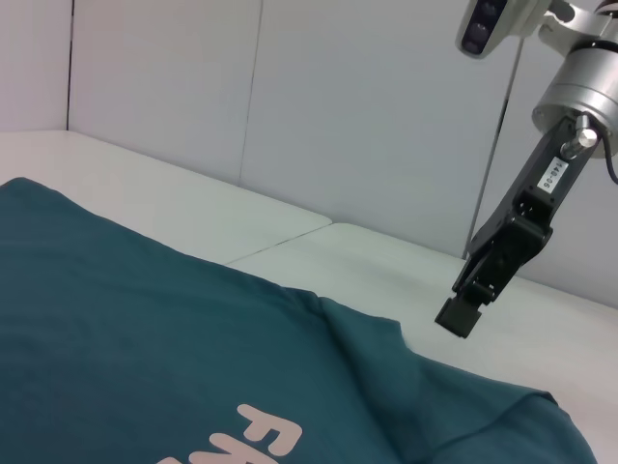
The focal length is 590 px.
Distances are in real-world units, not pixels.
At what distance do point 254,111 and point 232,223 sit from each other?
243 millimetres

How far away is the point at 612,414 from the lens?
48.8 cm

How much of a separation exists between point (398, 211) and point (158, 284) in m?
0.417

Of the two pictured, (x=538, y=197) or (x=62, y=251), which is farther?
(x=62, y=251)

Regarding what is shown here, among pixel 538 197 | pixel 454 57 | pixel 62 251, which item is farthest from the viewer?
pixel 454 57

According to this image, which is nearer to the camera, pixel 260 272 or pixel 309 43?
pixel 260 272

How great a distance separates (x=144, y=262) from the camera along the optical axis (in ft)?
1.950

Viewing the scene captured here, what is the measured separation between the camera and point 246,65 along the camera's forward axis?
930 mm

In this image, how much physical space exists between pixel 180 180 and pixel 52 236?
1.139 feet

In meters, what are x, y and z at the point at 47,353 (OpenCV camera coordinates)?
(-0.178, 0.082, 0.415)

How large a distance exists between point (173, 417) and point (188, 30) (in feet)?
2.475

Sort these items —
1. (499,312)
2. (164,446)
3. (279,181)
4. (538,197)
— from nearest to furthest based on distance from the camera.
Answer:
1. (164,446)
2. (538,197)
3. (499,312)
4. (279,181)

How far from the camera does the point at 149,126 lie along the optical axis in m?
1.050

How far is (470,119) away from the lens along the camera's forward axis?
78.2cm

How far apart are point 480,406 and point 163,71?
79.1 centimetres

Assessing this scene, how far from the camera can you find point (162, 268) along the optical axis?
1.925ft

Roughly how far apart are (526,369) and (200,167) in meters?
0.655

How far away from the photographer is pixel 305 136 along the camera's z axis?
90.5 centimetres

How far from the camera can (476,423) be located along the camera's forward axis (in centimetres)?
42.2

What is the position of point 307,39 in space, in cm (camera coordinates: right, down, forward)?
(0.7, -29.0, 87.2)

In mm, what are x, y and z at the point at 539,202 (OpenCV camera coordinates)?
(166, -23, 415)

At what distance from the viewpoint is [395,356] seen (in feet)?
1.614

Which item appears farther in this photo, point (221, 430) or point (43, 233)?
point (43, 233)
